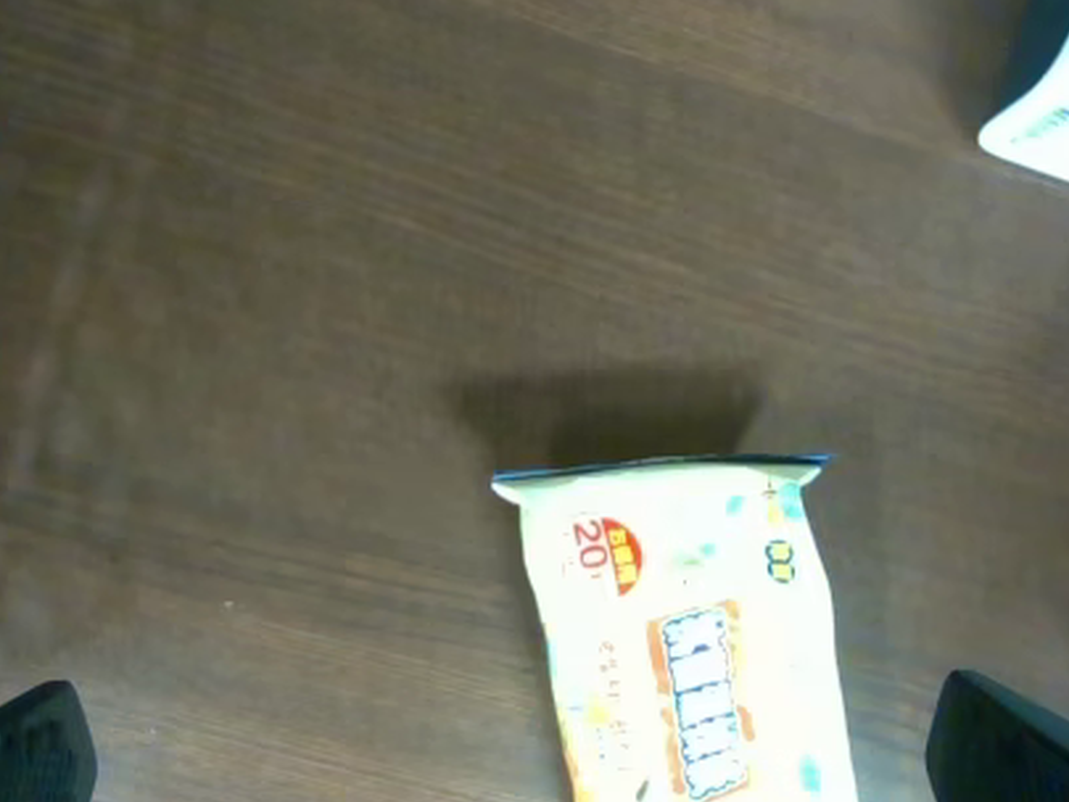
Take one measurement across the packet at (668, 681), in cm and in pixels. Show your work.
Actual size: about 11.6 cm
Edges: (554, 694), (835, 664)
Size in the image = sqrt((835 - 554)^2 + (694 - 664)^2) = 283 px
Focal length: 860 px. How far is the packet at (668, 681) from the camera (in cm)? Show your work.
Depth = focal length * actual size / size in the image = 860 * 11.6 / 283 = 35.3 cm
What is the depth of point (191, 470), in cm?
36.4
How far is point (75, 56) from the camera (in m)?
0.355
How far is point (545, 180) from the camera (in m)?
0.375
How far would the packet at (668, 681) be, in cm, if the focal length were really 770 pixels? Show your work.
Depth = focal length * actual size / size in the image = 770 * 11.6 / 283 = 31.6 cm
